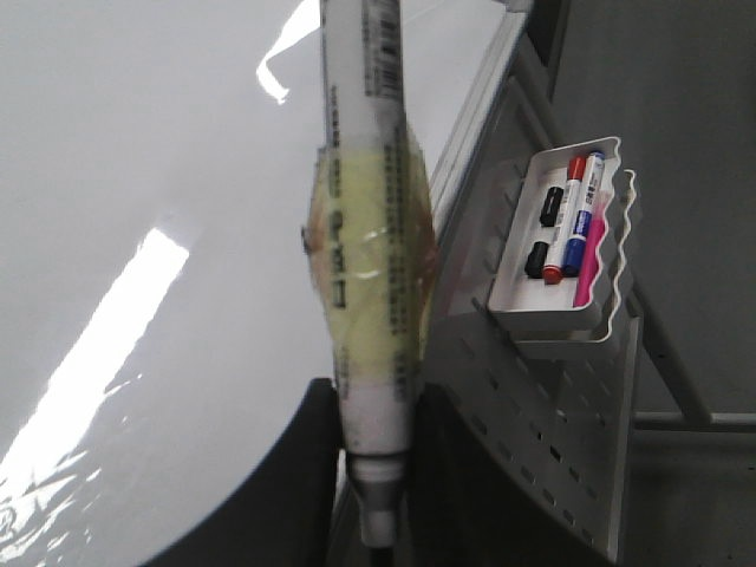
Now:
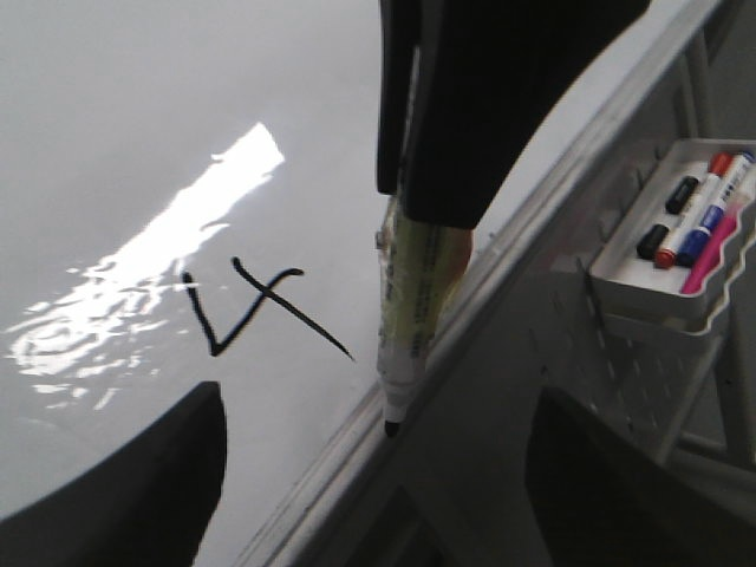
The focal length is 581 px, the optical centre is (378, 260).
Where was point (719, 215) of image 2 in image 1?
[589, 219]
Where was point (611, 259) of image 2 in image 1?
[505, 287]
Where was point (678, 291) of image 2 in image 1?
[571, 304]
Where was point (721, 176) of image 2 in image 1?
[580, 180]
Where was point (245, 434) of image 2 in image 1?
out of view
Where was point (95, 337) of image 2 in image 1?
out of view
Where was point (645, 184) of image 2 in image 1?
[517, 204]
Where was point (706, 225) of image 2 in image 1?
[580, 231]
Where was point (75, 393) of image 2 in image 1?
out of view
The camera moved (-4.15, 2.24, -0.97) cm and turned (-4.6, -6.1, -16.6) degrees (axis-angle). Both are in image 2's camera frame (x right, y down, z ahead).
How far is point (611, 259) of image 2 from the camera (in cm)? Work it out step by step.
Same point in image 1: (505, 287)
Lens distortion: small
Without the rotation = (505, 287) rotated by (4.6, 6.1, 16.6) degrees = (564, 286)
Parallax in x = 564 − 611 = -47 px
Pixels from centre = 564 − 378 = 186 px
Depth = (focal length × move right − pixels from centre × move ahead) ÷ parallax = (581 × (-4.15) − 186 × (-0.97)) ÷ (-47) = (-2411.15 − (-180.42)) ÷ (-47) = -2230.73 ÷ (-47) = 47.5 cm
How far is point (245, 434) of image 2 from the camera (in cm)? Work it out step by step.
Same point in image 1: out of view, so can't triangulate
Estimated depth ≈ 24.6 cm
